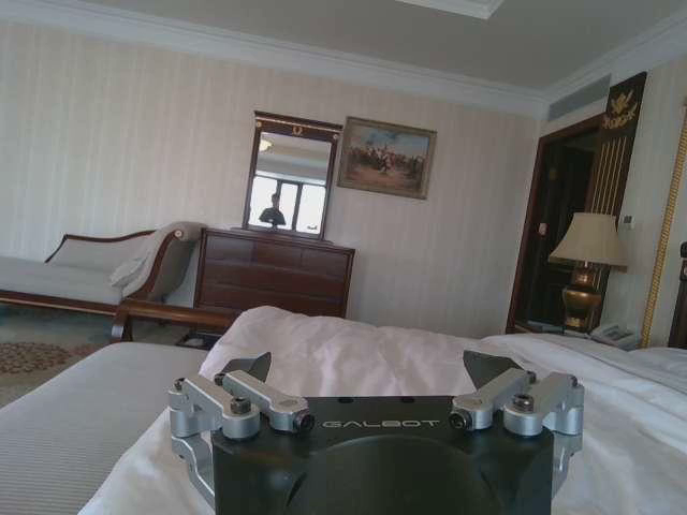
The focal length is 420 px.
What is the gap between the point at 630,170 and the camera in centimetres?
268.2

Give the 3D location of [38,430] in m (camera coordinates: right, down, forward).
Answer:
(-0.681, 0.371, 0.931)

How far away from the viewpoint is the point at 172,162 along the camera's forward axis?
3.552 meters

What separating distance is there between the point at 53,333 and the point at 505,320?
365.9cm

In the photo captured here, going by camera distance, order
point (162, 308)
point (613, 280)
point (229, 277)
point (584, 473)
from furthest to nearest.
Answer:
point (229, 277) > point (613, 280) > point (162, 308) > point (584, 473)

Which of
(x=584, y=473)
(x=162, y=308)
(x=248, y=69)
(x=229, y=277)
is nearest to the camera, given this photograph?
(x=584, y=473)

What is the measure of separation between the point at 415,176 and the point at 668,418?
2.983 metres

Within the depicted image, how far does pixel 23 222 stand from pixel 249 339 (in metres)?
3.281

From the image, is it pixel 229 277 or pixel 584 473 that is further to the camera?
pixel 229 277

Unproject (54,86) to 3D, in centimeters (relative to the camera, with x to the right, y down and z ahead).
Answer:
(-236.2, -143.8, 340.6)

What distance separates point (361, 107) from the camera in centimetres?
367.6

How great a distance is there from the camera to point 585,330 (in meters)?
2.562

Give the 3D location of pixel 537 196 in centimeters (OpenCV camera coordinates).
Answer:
(170.9, -59.3, 376.1)

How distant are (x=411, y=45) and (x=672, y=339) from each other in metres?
2.629

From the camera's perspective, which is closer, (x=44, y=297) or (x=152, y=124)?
(x=44, y=297)

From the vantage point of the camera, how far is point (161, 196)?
3.565 m

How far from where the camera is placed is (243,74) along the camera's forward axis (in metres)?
3.553

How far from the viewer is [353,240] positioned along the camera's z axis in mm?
3764

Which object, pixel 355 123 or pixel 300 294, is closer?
pixel 300 294

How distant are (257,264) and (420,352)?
2.041 m

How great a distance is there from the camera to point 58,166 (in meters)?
3.458

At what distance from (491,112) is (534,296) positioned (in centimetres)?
170.6

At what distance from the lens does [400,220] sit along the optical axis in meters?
3.793
